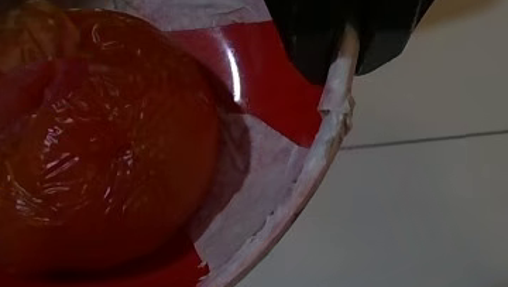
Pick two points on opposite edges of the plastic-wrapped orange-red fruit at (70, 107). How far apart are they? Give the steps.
True span ≈ 6.1 cm
Opposite edges: (68, 12), (76, 270)
Span in pixels = sqrt((76 - 68)^2 + (270 - 12)^2) = 258 px
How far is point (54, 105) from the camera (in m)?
0.12
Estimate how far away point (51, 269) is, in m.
0.12
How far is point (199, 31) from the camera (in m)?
0.16
